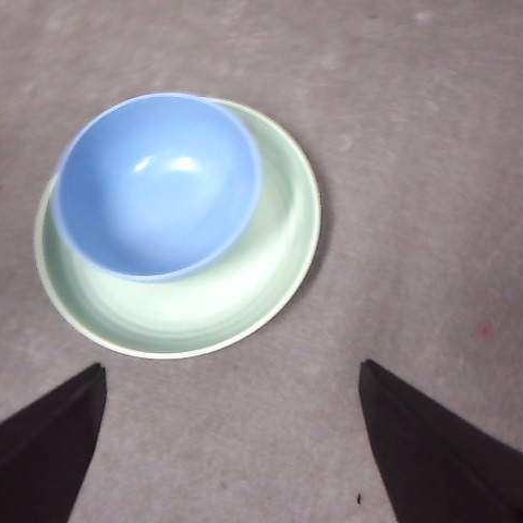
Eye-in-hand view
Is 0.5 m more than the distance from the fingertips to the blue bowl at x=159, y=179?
yes
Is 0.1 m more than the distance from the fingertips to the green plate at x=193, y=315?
no
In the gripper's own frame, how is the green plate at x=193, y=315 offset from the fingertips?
0.028 m to the left, 0.089 m down and 0.204 m forward
